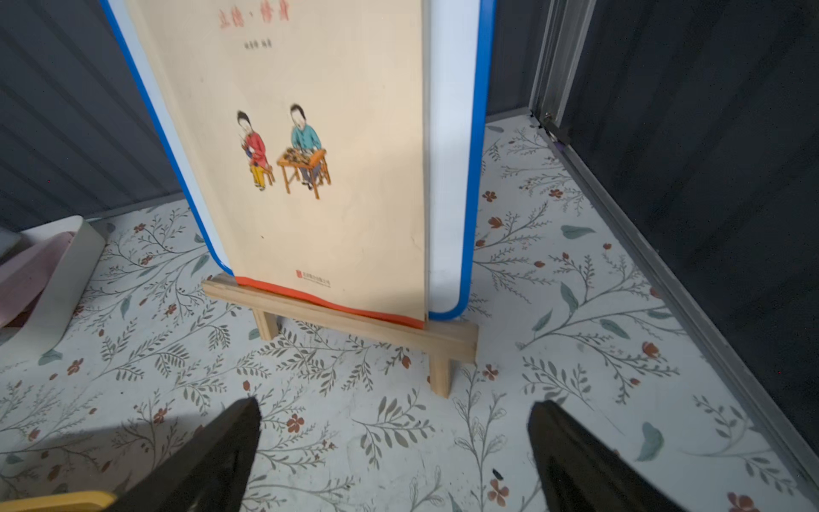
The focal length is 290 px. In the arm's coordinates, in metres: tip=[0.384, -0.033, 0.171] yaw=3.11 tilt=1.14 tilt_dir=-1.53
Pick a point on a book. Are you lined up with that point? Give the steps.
Book: pixel (310, 155)
Spot straight below the gripper: (431, 460)
Error right in the image ≈ -0.047 m
Error up in the image ≈ 0.116 m
Image right, in the arm's axes = (cos(yaw), sin(yaw)) = (cos(3.11), sin(3.11)) = (-1.000, 0.032)
Image up, in the arm's axes = (-sin(yaw), cos(yaw)) = (-0.032, -1.000)
Move = error right × image right + error up × image up = -0.047 × (-1.000, 0.032) + 0.116 × (-0.032, -1.000) = (0.043, -0.118) m
New position = tip + move = (0.384, -0.033) + (0.043, -0.118) = (0.427, -0.151) m
Length of the move = √(0.043² + (-0.118)²) = 0.126 m
Lined up (within 0.02 m)? 0.126 ≥ 0.02, so no
